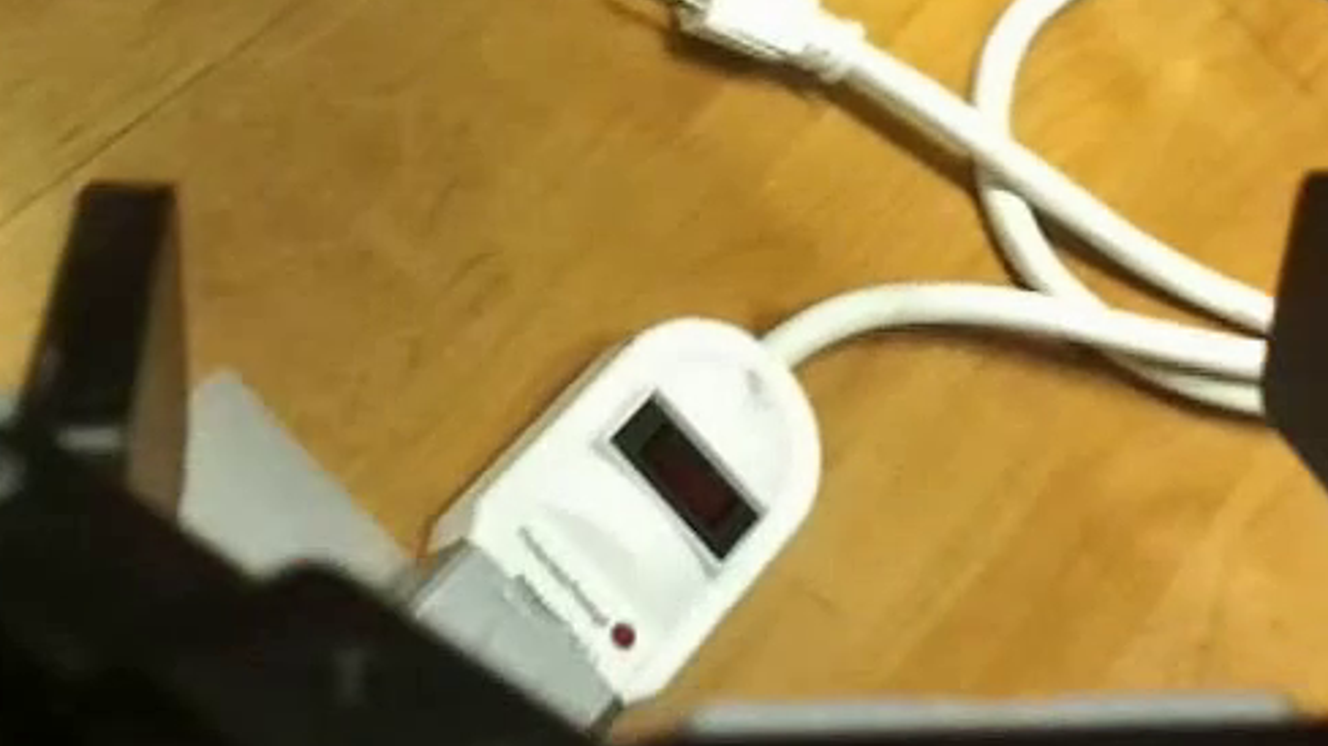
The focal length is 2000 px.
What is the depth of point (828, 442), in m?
0.444
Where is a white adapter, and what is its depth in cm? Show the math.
Position in the image: (638, 502)
Endpoints: (549, 407), (753, 580)
Apparent span = √((753 - 549)² + (580 - 407)²) = 267 px
Actual span ≈ 5.3 cm
Depth = focal length × actual span / apparent span = 2000 × 5.3 / 267 = 39.7 cm
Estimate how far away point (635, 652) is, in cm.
37.5
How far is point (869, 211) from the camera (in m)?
0.472
